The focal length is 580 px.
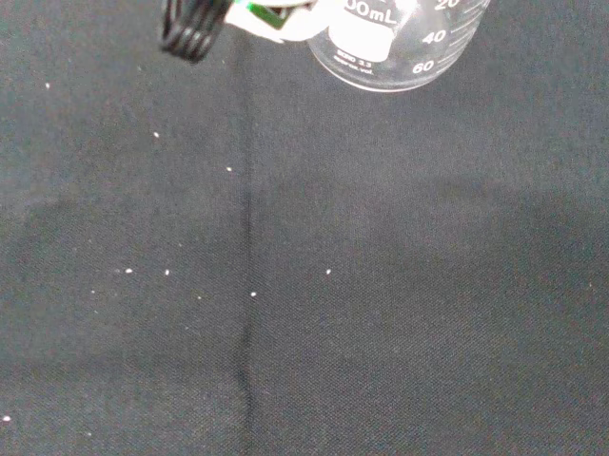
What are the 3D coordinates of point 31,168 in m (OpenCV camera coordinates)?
(-0.098, -0.022, 0.209)

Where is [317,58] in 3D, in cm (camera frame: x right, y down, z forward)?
(0.4, -6.7, 23.0)

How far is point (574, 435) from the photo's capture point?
0.184 metres

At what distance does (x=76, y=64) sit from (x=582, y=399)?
0.217 m

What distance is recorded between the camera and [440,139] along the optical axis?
22.3cm

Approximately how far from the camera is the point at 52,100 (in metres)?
0.220

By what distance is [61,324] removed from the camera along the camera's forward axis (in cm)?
18.8

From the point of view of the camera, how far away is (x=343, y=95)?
8.99 inches

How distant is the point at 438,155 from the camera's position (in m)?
0.220

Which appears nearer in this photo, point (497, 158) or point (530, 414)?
point (530, 414)

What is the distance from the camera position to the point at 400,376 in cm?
18.8

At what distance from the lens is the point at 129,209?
20.5 cm

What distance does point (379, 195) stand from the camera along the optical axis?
21.2 centimetres

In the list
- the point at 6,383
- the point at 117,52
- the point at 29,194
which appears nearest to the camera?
the point at 6,383

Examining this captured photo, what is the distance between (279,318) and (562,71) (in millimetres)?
154

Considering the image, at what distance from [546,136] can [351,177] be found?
0.257ft

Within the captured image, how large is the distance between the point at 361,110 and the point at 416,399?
4.30 inches

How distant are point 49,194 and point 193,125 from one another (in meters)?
0.056

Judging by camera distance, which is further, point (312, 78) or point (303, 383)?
point (312, 78)

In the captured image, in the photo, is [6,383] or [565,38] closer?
[6,383]

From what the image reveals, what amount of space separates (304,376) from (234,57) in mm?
128

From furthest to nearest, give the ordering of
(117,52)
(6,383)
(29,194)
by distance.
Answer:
(117,52), (29,194), (6,383)

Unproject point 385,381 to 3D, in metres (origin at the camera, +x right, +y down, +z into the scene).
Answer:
(0.025, 0.049, 0.187)
